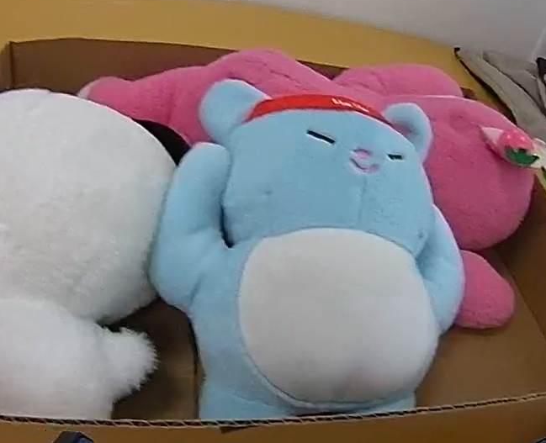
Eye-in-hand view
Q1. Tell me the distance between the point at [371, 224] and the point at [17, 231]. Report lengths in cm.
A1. Somewhere around 16.1 centimetres.

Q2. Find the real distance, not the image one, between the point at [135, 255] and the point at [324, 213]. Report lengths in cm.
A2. ~9.2 centimetres

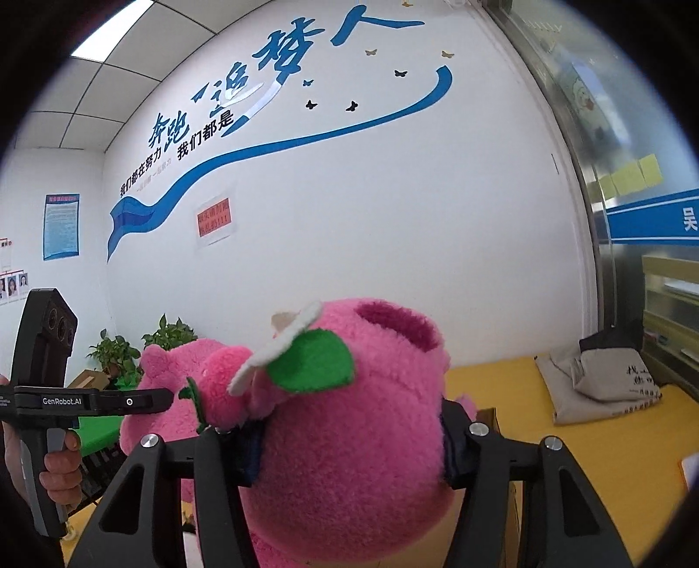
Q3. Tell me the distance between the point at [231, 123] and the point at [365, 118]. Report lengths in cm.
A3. Somewhere around 67.1 centimetres.

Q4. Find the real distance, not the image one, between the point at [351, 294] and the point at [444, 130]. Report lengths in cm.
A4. ~65.0 centimetres

